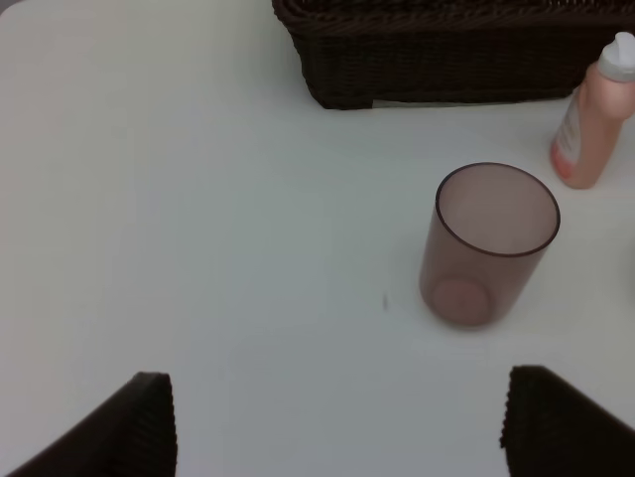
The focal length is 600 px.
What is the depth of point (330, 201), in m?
0.47
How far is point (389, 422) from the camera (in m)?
0.37
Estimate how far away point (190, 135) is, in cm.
50.8
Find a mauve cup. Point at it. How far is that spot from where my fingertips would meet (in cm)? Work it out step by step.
Where the fingertips would meet: at (339, 389), depth ≈ 12.4 cm
Mauve cup: at (494, 224), depth ≈ 37.6 cm
Ahead = object depth - fingertip depth = 37.6 - 12.4 = 25.2 cm
Right of the fingertips ≈ 10.4 cm
Down from the fingertips ≈ -4.2 cm
Distance = √(ahead² + right² + down²) = √(25.2² + 10.4² + (-4.2)²) = 27.6 cm
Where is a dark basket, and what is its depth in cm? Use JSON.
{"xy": [367, 52], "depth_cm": 46.9}
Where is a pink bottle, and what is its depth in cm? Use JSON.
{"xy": [602, 103], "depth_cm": 41.9}
